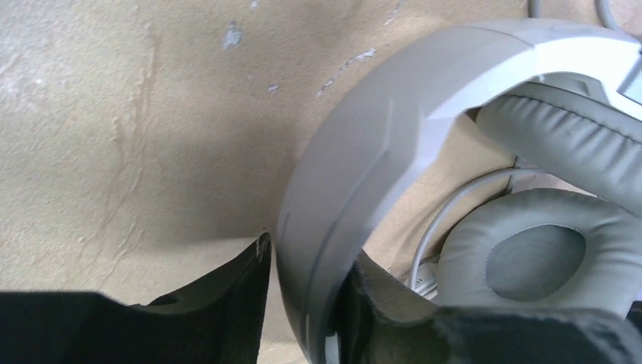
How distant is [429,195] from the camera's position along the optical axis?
7.63 inches

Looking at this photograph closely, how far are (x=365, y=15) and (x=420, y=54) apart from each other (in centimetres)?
4.0

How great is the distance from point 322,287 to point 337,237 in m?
0.018

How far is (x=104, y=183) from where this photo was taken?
0.380 feet

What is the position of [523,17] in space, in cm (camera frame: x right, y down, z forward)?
(9.7, -8.2, 15.8)

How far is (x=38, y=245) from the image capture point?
0.382ft

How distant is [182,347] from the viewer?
54 mm

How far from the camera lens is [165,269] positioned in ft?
0.470

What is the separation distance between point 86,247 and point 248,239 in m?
0.063

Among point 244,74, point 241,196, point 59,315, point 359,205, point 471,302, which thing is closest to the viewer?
point 59,315

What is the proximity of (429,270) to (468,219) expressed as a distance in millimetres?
44

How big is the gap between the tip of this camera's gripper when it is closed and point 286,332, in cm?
8.6

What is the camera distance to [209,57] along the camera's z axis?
11.1cm

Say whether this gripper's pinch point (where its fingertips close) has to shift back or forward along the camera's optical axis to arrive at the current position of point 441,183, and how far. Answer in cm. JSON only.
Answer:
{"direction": "forward", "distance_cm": 4.5}

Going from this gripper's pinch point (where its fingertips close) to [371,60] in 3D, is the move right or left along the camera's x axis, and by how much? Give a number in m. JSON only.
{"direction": "right", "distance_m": 0.027}

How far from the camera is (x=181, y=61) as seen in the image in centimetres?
10.8

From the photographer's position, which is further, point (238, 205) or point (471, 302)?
point (471, 302)

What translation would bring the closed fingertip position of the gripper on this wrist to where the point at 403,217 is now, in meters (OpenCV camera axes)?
(0.054, -0.006, 0.046)

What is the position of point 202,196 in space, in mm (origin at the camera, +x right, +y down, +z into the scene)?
(-51, 5, 134)

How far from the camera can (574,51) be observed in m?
0.089

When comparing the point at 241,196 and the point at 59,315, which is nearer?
the point at 59,315

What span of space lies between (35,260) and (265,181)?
3.50 inches

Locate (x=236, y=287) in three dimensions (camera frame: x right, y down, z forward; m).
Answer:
(-0.024, 0.027, 0.087)

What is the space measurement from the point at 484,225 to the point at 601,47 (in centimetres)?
13.2

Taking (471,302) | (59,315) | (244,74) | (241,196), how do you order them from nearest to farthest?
1. (59,315)
2. (244,74)
3. (241,196)
4. (471,302)

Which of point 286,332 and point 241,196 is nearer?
point 241,196

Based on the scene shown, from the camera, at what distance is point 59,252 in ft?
0.397
